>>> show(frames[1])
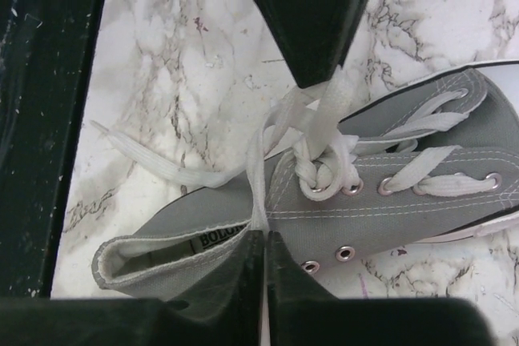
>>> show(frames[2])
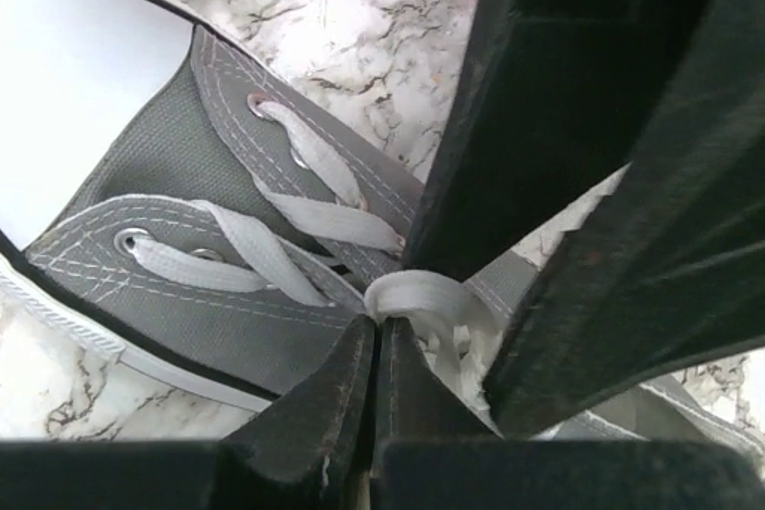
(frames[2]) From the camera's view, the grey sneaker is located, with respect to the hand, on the left.
